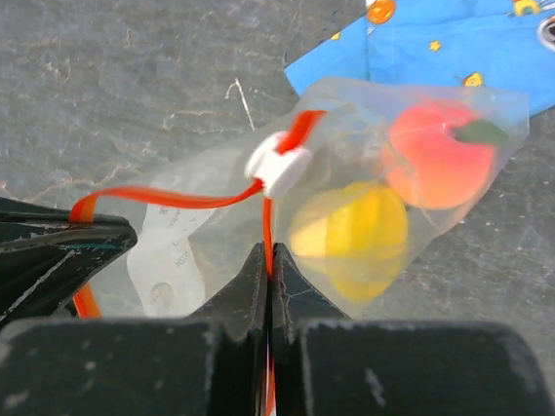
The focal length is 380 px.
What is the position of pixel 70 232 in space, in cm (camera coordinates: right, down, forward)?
(-9.0, 1.1, 16.3)

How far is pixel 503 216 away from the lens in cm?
39.9

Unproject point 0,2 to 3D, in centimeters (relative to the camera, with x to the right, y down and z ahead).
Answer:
(-35.5, -26.4, 47.9)

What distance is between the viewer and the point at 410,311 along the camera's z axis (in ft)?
1.358

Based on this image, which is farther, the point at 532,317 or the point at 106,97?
the point at 106,97

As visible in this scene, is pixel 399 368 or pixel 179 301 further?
pixel 179 301

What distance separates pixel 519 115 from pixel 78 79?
0.502 metres

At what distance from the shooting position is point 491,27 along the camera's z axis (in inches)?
15.06

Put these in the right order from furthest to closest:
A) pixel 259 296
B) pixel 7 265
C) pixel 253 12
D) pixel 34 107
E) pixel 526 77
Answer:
1. pixel 34 107
2. pixel 253 12
3. pixel 526 77
4. pixel 7 265
5. pixel 259 296

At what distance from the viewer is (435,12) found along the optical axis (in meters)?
0.398

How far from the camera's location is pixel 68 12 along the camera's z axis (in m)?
0.465

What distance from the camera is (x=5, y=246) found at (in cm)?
13.3

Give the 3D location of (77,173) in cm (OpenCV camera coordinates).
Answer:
(-24.8, -4.2, 46.6)

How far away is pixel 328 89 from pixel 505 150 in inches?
7.71

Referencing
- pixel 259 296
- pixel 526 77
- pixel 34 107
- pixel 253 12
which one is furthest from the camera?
pixel 34 107

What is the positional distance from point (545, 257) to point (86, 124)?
542 mm

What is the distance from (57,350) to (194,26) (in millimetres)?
474

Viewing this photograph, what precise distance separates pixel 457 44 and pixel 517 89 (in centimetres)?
7.5

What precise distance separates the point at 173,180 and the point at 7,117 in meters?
0.241

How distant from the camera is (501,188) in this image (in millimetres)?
399

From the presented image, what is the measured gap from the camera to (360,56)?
414 mm

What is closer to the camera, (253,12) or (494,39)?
(494,39)

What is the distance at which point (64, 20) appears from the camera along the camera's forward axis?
1.529ft
